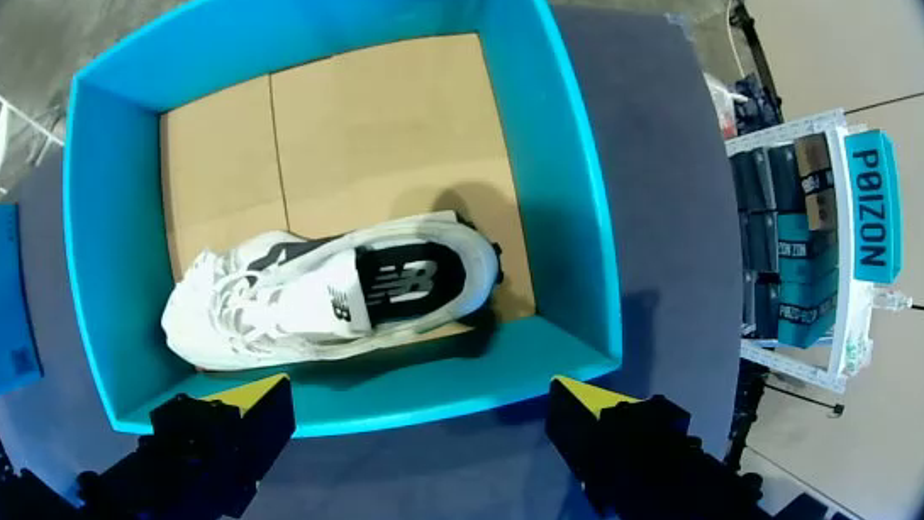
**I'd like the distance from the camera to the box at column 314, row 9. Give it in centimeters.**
23 cm

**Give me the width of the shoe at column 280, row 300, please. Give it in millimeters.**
80 mm

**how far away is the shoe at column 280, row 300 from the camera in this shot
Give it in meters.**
0.23 m

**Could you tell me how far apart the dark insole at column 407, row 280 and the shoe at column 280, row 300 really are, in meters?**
0.10 m

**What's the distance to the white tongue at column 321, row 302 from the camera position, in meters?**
0.22 m

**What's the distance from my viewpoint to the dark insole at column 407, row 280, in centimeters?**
27 cm

